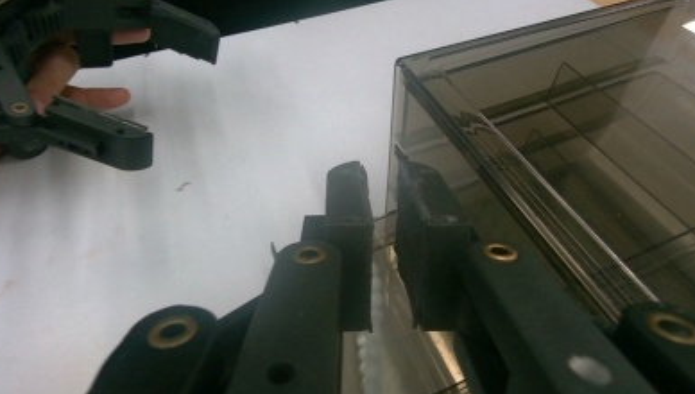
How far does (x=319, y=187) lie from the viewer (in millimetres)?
230

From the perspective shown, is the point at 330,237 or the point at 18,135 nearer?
the point at 330,237

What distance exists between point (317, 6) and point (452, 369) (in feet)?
1.173

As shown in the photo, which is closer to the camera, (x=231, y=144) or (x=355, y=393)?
(x=355, y=393)

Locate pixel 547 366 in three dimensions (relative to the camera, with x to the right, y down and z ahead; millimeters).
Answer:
(25, 21, 47)

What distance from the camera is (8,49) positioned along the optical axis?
0.170m

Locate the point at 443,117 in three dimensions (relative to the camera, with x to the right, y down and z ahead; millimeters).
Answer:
(27, -22, 109)

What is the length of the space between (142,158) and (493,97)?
15.0 centimetres

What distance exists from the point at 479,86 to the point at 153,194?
19.0 centimetres

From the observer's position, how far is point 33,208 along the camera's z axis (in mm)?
227

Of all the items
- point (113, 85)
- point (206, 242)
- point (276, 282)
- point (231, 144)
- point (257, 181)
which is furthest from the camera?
point (113, 85)

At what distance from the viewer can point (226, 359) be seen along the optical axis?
61 mm

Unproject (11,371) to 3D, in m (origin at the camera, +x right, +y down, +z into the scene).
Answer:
(-0.148, 0.077, 0.172)

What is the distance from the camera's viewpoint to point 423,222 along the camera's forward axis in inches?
2.99

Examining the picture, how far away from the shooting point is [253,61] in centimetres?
31.1

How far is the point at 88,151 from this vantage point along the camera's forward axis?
6.56 inches

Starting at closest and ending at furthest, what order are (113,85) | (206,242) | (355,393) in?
(355,393)
(206,242)
(113,85)

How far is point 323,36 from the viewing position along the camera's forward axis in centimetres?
33.0

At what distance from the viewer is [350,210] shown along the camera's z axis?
0.272ft

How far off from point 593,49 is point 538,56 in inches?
1.08

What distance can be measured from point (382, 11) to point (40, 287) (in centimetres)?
32.5

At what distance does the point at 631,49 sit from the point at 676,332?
0.465 feet

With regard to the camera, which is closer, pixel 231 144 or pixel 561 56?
pixel 561 56
